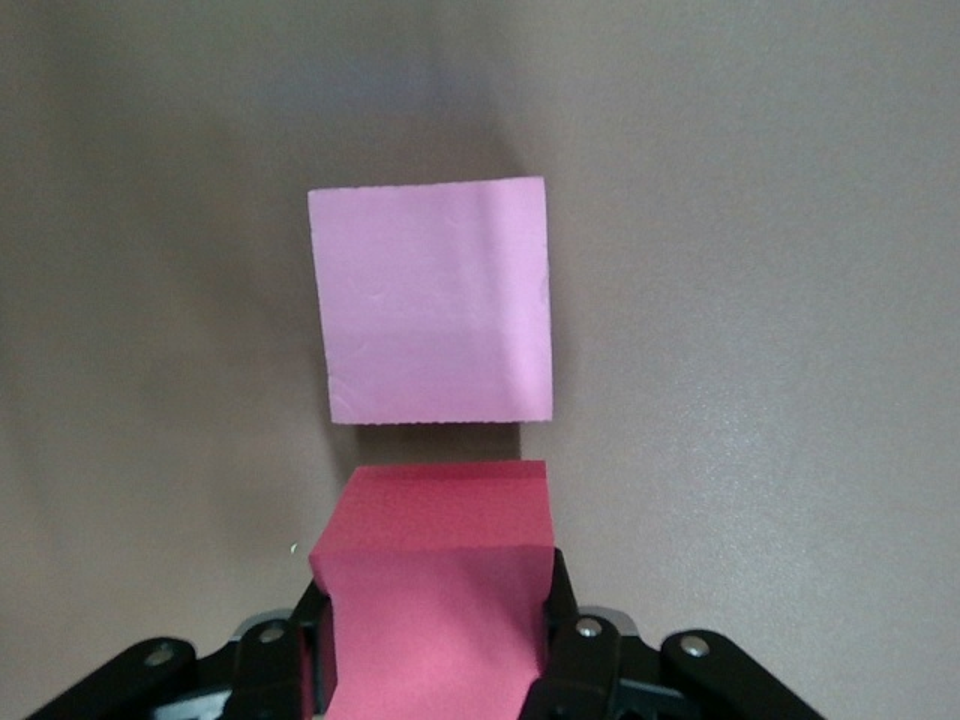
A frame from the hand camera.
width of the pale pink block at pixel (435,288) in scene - 5.9 centimetres
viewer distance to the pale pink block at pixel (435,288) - 14.7 centimetres
